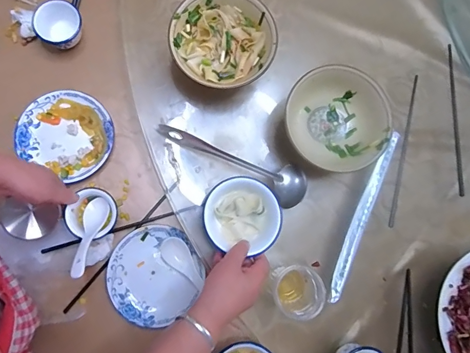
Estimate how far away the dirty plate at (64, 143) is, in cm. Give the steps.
Edges: (24, 110), (108, 157)
True size ≈ 16.1 cm
Size in pixels = sqrt((108 - 24)^2 + (157 - 110)^2) = 96 px
Focal length ≈ 360 px
Distance from the camera = focal length * true size / size in pixels = 360 * 16.1 / 96 = 60.4 cm
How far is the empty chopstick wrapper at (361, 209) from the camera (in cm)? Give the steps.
Edges: (393, 131), (329, 302)
True size ≈ 29.0 cm
Size in pixels = sqrt((393 - 329)^2 + (302 - 131)^2) = 183 px
Distance from the camera = focal length * true size / size in pixels = 360 * 29.0 / 183 = 57.0 cm
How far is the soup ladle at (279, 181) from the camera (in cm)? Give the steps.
Edges: (160, 124), (296, 205)
True size ≈ 24.8 cm
Size in pixels = sqrt((296 - 160)^2 + (205 - 124)^2) = 158 px
Distance from the camera = focal length * true size / size in pixels = 360 * 24.8 / 158 = 56.5 cm
